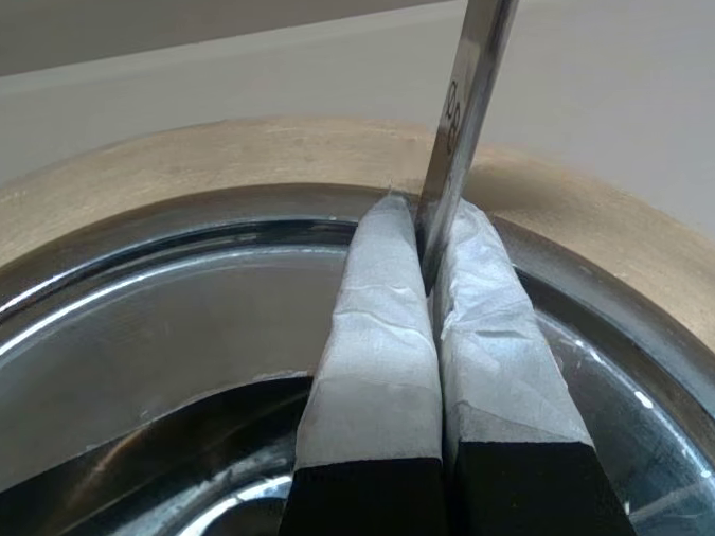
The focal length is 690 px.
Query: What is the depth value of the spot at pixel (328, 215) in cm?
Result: 17.7 centimeters
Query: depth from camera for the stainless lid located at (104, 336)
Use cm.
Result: 16.5 centimeters
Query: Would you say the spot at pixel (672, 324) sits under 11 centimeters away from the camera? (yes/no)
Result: no
